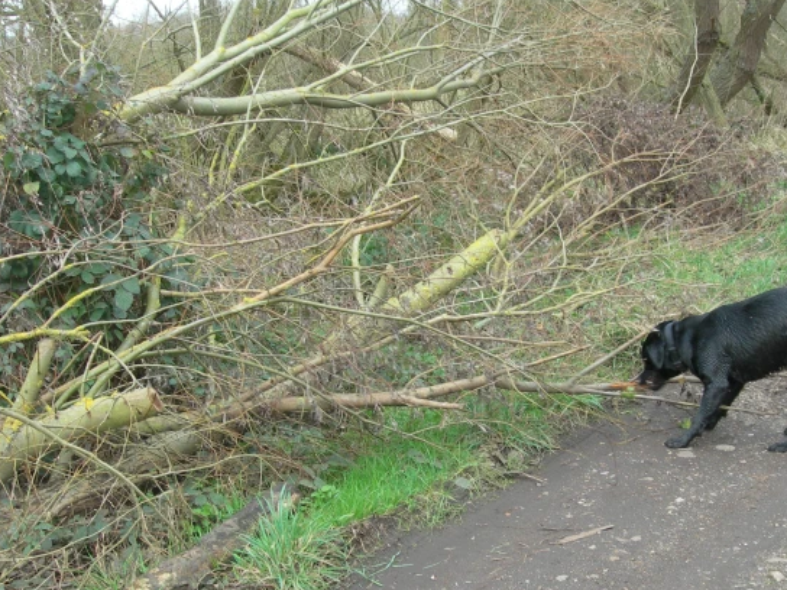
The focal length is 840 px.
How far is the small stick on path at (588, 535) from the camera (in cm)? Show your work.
Edges: (557, 542), (613, 526)
Actual size ~ 31.4 cm
Size in pixels = sqrt((613 - 557)**2 + (542 - 526)**2) = 58 px
Distance = focal length * actual size / size in pixels = 840 * 31.4 / 58 = 454.8 cm
